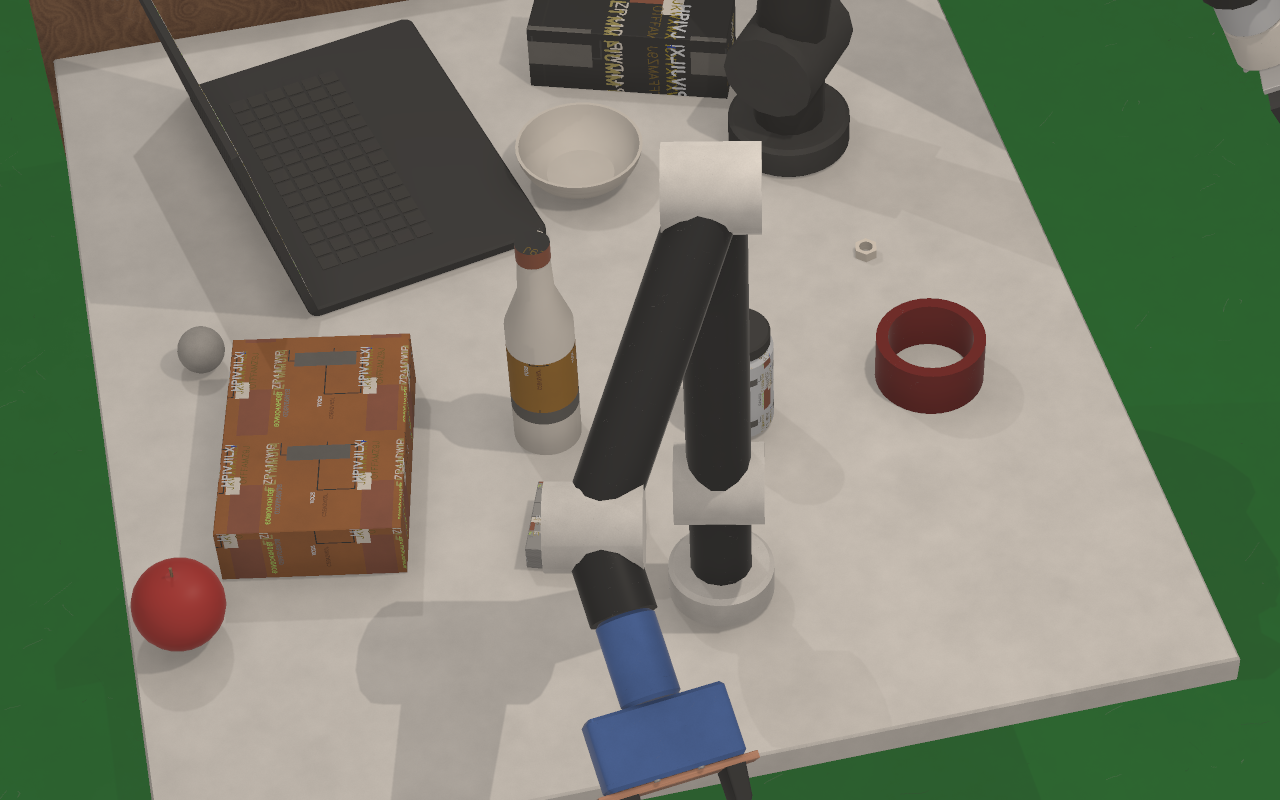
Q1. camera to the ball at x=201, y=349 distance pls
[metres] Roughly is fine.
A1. 2.7 meters

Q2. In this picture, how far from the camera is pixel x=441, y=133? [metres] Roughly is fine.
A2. 2.9 meters

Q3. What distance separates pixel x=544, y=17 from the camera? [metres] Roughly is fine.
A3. 2.9 meters

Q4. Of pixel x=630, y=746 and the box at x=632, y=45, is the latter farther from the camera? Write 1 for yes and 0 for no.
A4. 1

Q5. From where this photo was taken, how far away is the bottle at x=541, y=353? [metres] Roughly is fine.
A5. 2.6 meters

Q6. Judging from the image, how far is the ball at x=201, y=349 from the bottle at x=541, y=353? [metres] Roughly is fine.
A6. 0.3 meters

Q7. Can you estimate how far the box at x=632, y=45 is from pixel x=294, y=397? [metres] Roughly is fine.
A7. 0.5 meters

